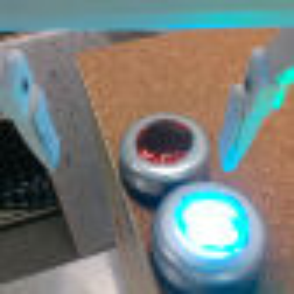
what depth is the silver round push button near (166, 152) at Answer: The range from the camera to the silver round push button near (166, 152) is 25.9 cm.
